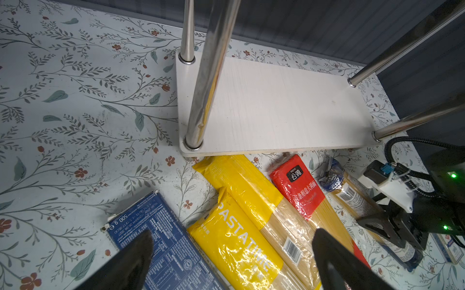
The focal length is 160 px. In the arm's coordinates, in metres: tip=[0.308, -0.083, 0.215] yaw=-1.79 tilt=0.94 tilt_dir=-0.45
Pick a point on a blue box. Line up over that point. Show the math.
Blue box: pixel (161, 241)
Going straight down, the gripper lands at: (195, 231)
Gap right in the picture ≈ -0.047 m
Gap up in the picture ≈ -0.010 m
Picture right, in the arm's axes = (cos(yaw), sin(yaw)) = (cos(-1.79), sin(-1.79)) = (-0.217, -0.976)
Picture up, in the arm's axes = (-sin(yaw), cos(yaw)) = (0.976, -0.217)
Move = gap right × picture right + gap up × picture up = -0.047 × (-0.217, -0.976) + (-0.010) × (0.976, -0.217) = (0.000, 0.048) m
New position = tip + move = (0.308, -0.083) + (0.000, 0.048) = (0.308, -0.035) m
Length of the move = √(0.000² + 0.048²) = 0.048 m
Lined up to begin with (within 0.02 m)? 0.048 ≥ 0.02, so no
